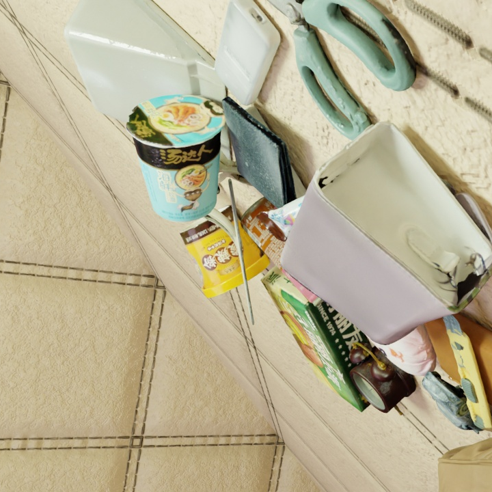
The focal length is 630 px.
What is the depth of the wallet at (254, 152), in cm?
67.8
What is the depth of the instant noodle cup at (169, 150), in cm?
72.6
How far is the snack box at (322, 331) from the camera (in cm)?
92.3
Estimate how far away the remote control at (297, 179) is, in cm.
70.9
